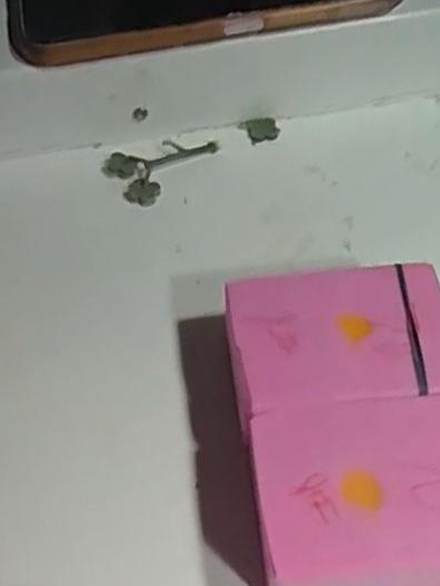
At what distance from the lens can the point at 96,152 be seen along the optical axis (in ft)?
1.152

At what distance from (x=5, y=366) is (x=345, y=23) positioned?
198 millimetres

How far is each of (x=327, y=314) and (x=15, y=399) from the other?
0.397 feet

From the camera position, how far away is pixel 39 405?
28.0 cm

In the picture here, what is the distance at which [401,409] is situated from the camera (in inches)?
9.07

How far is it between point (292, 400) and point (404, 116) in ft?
0.594

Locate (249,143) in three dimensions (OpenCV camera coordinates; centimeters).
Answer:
(1.3, -6.7, 35.2)

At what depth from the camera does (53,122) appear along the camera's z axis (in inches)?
13.28

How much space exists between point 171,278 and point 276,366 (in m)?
0.082

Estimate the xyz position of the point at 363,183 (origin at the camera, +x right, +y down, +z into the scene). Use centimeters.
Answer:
(6.1, -4.6, 33.4)

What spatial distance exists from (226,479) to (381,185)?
0.502 feet

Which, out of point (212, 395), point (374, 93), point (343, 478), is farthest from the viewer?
point (374, 93)

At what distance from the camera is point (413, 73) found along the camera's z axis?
1.174ft

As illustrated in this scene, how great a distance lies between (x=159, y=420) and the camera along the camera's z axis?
0.269 metres

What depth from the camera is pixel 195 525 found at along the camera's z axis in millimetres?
243

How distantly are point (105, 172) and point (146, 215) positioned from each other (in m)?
0.033

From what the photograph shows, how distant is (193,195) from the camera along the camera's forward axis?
0.334 metres

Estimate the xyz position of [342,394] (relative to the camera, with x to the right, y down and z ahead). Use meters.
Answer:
(0.037, 0.032, 0.232)

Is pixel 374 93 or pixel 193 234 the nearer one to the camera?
pixel 193 234

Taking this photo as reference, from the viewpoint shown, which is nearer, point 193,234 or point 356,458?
point 356,458

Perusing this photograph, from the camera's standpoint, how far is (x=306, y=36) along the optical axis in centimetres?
33.0

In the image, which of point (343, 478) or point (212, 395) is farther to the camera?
point (212, 395)

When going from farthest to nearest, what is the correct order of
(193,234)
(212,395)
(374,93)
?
(374,93) > (193,234) > (212,395)
